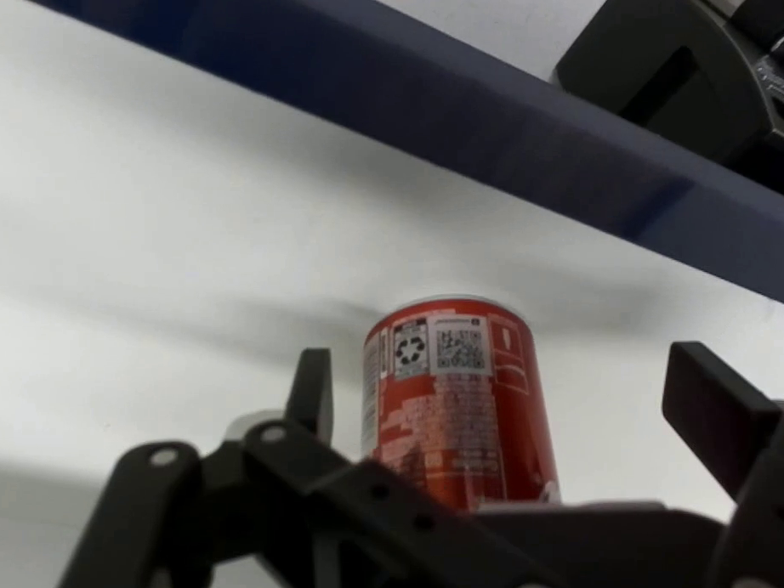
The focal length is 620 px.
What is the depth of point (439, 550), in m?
0.078
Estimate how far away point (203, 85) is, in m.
0.149
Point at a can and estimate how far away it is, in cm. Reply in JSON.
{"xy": [457, 398], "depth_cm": 17.9}
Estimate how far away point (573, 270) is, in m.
0.188
